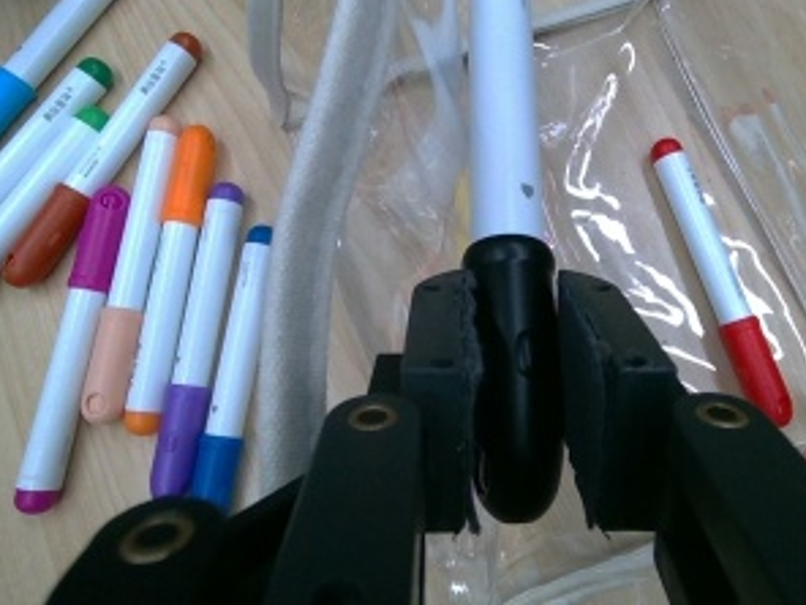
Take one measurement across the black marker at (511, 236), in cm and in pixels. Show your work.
Physical size ≈ 1.5 cm
Edges: (471, 238), (541, 235)
Size in pixels = √((541 - 471)² + (238 - 235)²) = 70 px
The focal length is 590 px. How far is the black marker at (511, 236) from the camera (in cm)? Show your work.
Depth = focal length · physical size / size in pixels = 590 · 1.5 / 70 = 12.6 cm
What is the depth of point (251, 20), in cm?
18.4
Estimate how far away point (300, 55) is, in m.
0.287
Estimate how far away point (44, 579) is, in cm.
23.5
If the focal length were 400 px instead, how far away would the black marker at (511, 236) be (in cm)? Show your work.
Depth = focal length · physical size / size in pixels = 400 · 1.5 / 70 = 8.6 cm
